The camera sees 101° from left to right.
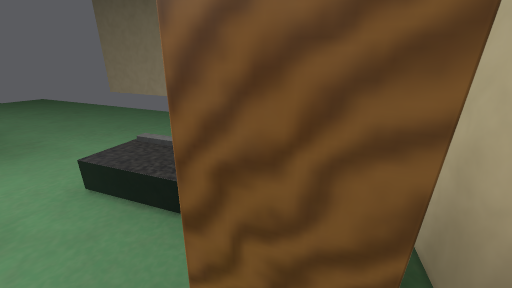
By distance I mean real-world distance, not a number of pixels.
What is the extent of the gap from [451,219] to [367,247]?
56.20 inches

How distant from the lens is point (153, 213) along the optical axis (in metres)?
1.735

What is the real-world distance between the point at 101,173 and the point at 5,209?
760mm

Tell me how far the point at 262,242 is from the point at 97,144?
151.86 inches

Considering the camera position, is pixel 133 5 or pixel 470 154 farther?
pixel 133 5

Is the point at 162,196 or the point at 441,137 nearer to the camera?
the point at 441,137

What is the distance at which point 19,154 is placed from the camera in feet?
9.103

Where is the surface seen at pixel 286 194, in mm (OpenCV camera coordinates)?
(18, 30, 127)

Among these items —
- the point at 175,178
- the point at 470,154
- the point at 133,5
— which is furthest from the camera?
the point at 133,5

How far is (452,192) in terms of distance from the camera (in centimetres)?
113.9

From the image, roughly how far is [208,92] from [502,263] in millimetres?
1260

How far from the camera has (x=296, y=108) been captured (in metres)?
0.109

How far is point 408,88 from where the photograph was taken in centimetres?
9.1

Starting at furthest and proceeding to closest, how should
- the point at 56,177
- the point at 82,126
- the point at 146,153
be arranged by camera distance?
the point at 82,126, the point at 56,177, the point at 146,153

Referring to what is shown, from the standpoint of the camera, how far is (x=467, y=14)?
0.258ft

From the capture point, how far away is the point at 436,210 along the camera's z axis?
4.142ft

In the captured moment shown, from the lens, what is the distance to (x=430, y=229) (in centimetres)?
129.8

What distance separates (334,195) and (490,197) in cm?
123.2

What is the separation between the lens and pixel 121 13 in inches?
305.55

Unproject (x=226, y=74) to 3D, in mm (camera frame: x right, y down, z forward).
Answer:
(-16, -38, 115)

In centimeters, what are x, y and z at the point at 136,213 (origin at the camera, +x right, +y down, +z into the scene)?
(-97.4, 56.6, 173.1)

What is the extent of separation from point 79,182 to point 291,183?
275.2cm

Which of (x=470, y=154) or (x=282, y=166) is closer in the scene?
(x=282, y=166)
